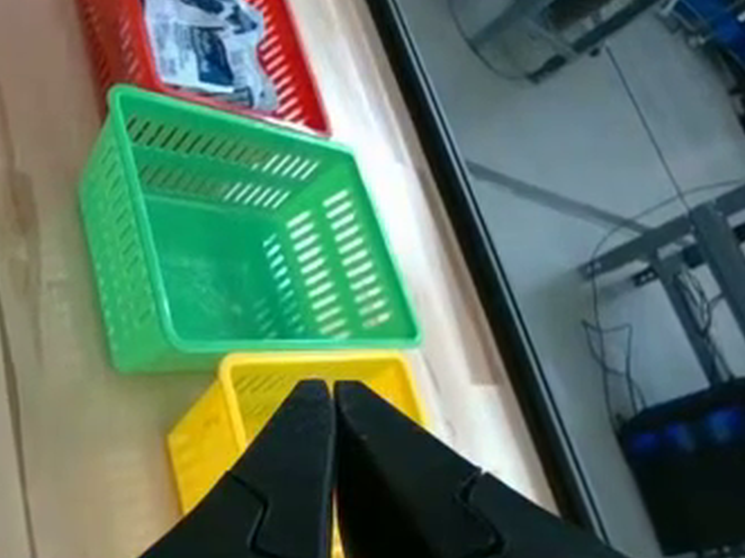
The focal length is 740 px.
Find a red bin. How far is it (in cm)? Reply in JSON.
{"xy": [129, 66], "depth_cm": 32.4}
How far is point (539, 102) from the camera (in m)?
3.588
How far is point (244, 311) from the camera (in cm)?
36.1
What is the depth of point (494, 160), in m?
2.940
